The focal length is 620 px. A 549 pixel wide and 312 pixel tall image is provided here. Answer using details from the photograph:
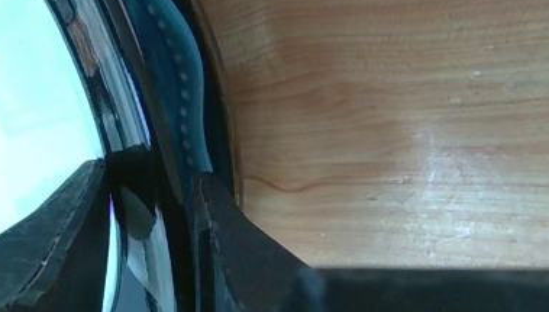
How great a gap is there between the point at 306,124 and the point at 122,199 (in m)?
0.062

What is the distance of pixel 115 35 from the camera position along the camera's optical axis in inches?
4.77

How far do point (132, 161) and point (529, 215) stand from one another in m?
0.094

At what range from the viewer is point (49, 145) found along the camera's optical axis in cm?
18.9

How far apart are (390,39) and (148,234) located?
0.246ft

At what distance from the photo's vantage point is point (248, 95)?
18.6 centimetres

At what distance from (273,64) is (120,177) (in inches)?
2.40

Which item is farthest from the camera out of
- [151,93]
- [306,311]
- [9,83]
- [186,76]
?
[9,83]

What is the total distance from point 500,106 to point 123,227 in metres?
0.091

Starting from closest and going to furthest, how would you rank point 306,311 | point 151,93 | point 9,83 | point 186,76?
1. point 306,311
2. point 151,93
3. point 186,76
4. point 9,83

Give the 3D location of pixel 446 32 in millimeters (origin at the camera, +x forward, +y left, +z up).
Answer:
(149, -39, 29)

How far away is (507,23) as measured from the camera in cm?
14.2

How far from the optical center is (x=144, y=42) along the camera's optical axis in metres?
0.147

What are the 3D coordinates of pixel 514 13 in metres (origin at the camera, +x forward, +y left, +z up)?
(0.141, -0.051, 0.031)

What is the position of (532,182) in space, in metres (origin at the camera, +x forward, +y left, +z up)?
(0.154, -0.058, -0.005)

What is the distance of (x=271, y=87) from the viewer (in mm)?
180

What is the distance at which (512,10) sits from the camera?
14.1 cm

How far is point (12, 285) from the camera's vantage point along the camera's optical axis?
0.075 m

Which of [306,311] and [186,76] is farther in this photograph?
[186,76]

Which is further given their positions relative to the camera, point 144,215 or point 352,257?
point 352,257

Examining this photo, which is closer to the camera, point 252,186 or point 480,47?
point 480,47

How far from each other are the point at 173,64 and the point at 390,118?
58 millimetres

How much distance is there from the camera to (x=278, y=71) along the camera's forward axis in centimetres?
17.7
